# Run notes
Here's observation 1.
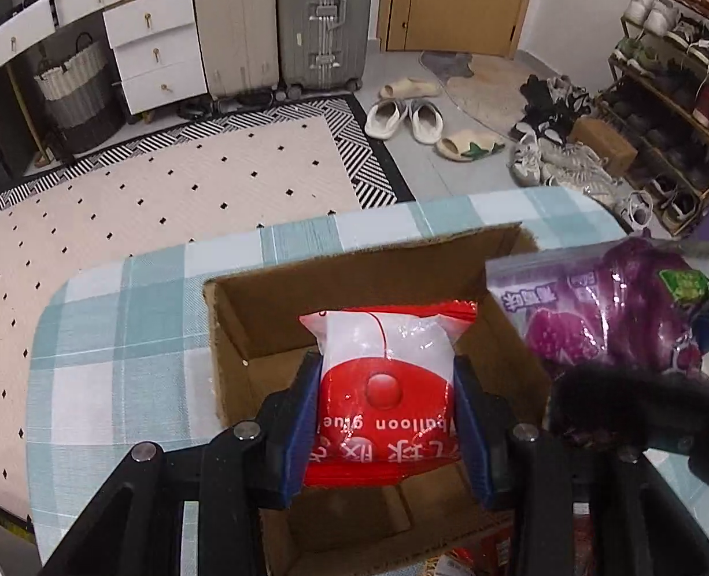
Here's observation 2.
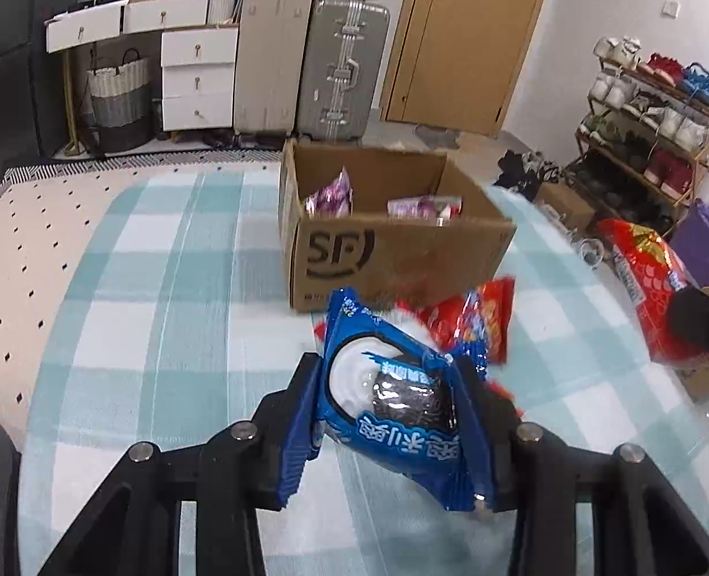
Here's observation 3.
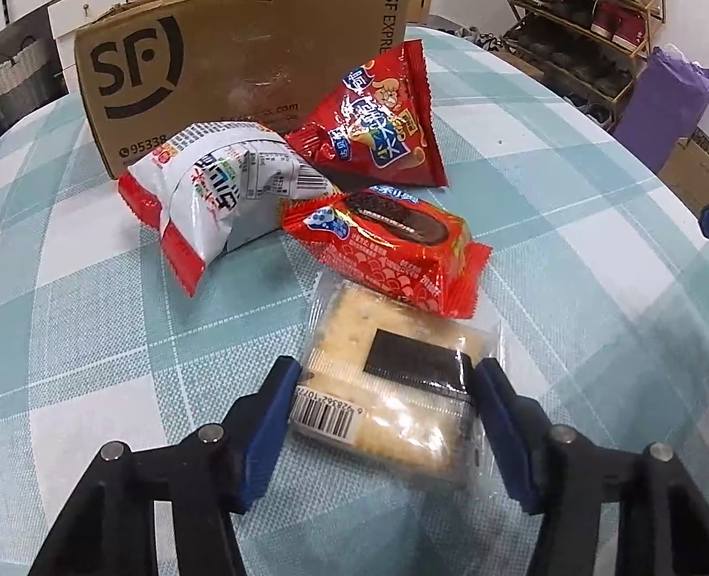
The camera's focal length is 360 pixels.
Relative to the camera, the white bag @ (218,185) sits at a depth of fourteen centimetres.
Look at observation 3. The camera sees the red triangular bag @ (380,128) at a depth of eighteen centimetres.
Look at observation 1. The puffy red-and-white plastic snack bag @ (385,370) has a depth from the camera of ten centimetres.
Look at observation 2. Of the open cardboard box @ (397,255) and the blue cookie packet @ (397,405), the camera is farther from the open cardboard box.
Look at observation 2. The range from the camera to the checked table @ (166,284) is thirty-eight centimetres.
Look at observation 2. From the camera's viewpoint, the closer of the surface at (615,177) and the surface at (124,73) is the surface at (124,73).
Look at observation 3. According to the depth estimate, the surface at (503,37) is one hundred fifty-two centimetres from the camera.
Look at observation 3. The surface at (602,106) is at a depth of one hundred twenty-two centimetres.
